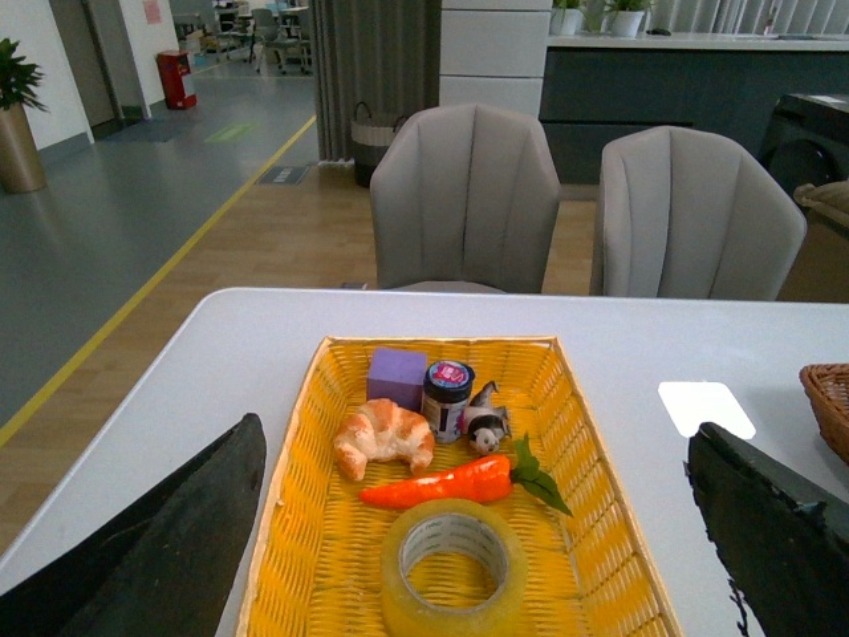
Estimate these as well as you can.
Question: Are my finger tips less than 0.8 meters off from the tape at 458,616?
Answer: Yes

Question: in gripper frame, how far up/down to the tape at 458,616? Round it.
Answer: Down: 0.27 meters

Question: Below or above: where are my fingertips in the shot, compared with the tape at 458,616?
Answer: Above

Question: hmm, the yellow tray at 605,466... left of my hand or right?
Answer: Right

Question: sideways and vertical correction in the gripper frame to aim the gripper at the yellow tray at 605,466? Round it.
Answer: Right: 0.15 meters, then down: 0.26 meters

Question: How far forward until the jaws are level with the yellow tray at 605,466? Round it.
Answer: 0.25 meters

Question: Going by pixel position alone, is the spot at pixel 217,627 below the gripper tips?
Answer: Yes

